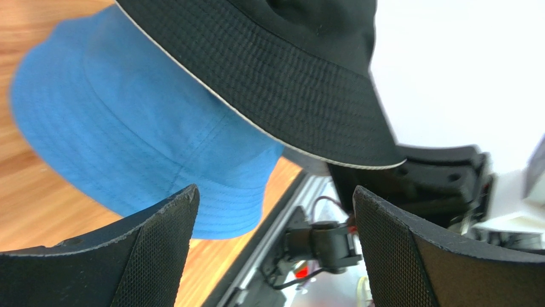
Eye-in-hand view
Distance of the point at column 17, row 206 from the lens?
Somewhere near 24.8 centimetres.
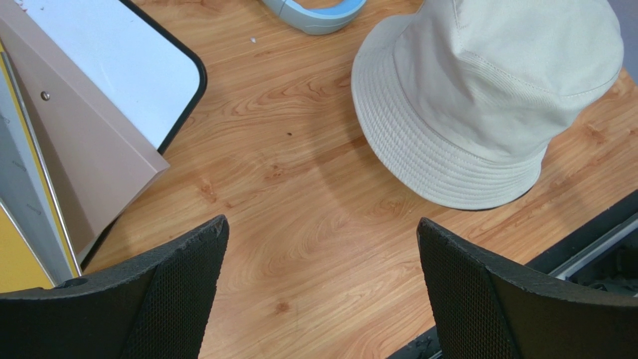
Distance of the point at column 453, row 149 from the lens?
Somewhere near 31.7 centimetres.
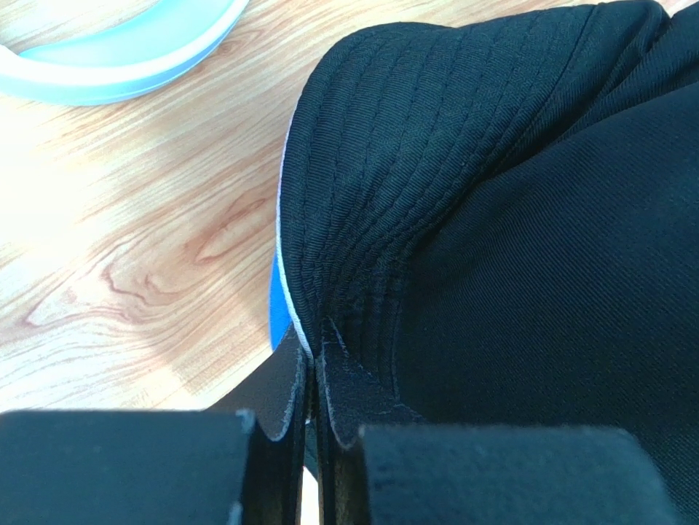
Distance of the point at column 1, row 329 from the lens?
Somewhere near 20.3 centimetres.
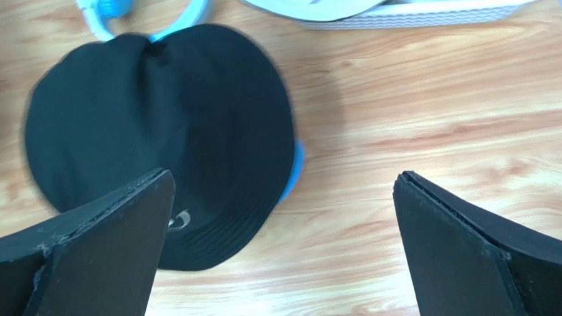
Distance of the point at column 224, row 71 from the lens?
Somewhere near 35.4 centimetres.
